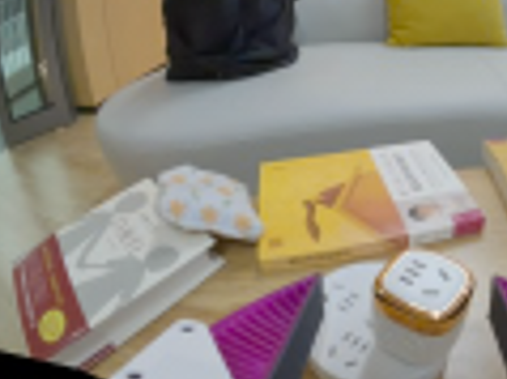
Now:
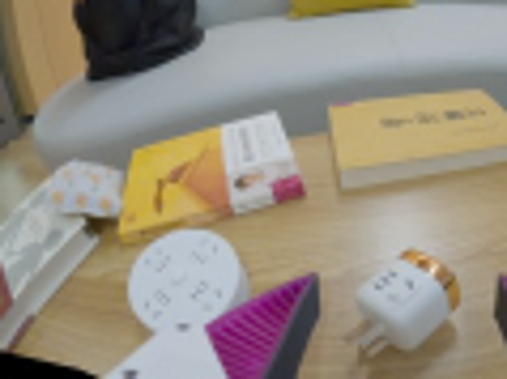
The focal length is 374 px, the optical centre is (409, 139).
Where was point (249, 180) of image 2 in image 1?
[424, 211]
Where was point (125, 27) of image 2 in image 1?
[221, 31]
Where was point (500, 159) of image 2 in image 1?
out of view
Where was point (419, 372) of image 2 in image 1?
out of view
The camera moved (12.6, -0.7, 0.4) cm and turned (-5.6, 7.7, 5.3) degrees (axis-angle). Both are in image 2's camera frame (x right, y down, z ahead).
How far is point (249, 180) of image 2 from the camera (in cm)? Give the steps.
Same point in image 1: (424, 211)
Lens distortion: too large to triangulate
Estimated depth ≈ 33.1 cm
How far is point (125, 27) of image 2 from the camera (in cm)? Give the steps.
Same point in image 1: (221, 31)
Lens distortion: too large to triangulate
Estimated depth ≈ 67.4 cm
